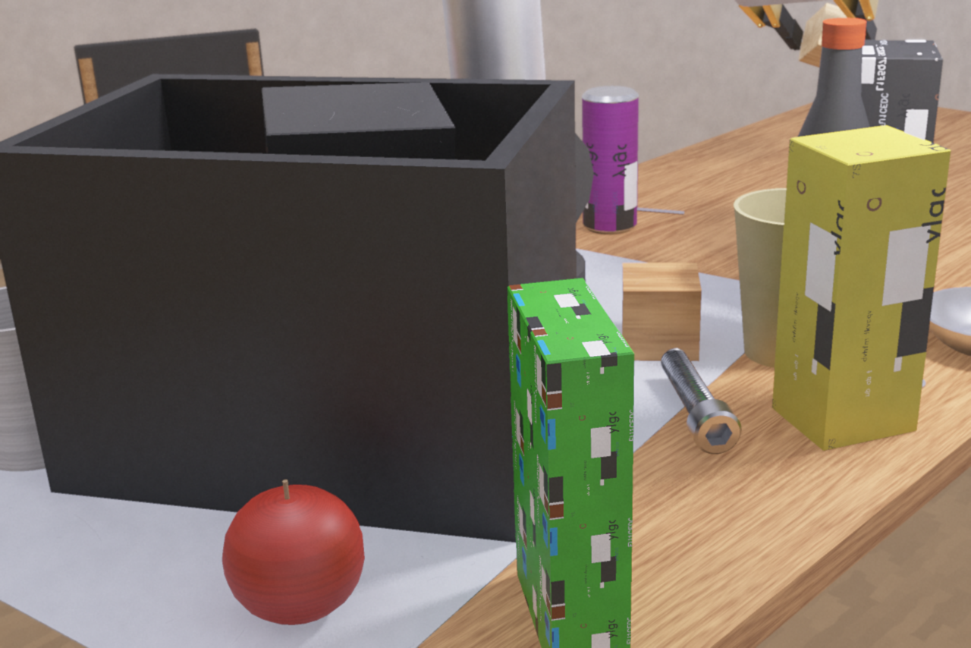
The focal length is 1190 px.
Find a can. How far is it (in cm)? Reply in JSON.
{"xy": [611, 158], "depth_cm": 111.2}
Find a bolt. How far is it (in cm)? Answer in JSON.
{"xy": [703, 410], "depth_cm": 75.4}
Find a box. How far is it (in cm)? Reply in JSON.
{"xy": [572, 463], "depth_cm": 52.4}
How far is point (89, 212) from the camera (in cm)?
65.8
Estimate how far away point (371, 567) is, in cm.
66.2
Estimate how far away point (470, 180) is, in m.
0.60
